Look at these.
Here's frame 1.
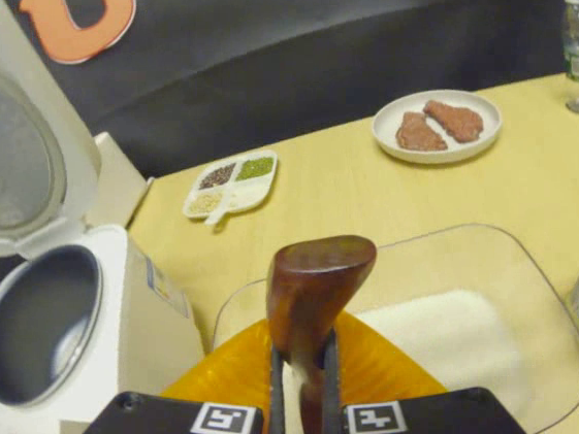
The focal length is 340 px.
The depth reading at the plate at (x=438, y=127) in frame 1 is 474 mm.
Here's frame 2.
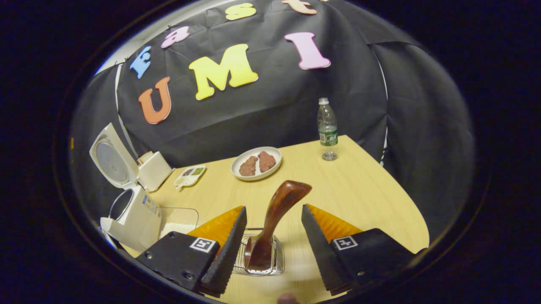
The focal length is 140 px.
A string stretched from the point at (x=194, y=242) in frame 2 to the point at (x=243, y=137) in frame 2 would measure 648 mm.
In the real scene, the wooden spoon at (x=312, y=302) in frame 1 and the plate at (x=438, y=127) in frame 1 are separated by 485 mm, point to point.
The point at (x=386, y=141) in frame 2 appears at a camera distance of 654 mm.
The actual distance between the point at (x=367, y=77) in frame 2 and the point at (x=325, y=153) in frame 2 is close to 623 mm.
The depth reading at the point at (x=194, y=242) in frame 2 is 61 mm.
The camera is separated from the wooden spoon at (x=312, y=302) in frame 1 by 92 mm.
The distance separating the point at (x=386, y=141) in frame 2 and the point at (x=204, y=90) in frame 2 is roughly 1166 mm.
